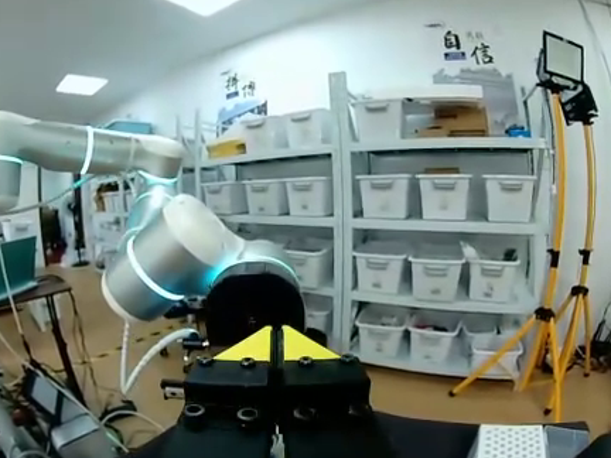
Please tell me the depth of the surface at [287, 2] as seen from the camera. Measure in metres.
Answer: Around 1.856 metres
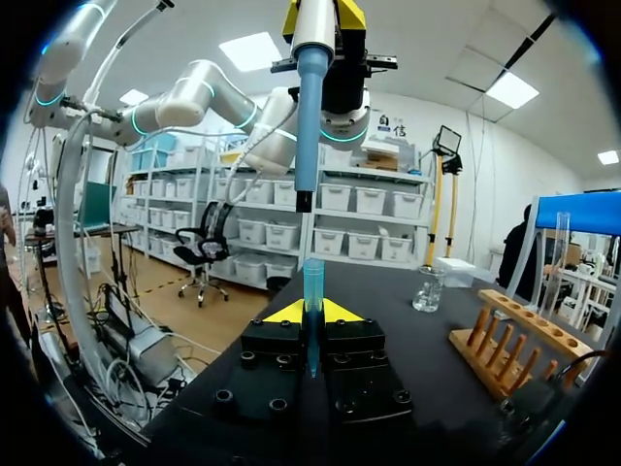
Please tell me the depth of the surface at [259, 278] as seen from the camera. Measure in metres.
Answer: Around 2.014 metres
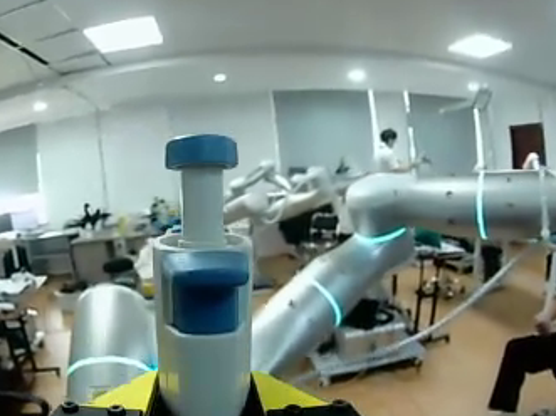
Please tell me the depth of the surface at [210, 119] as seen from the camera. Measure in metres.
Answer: Around 5.097 metres
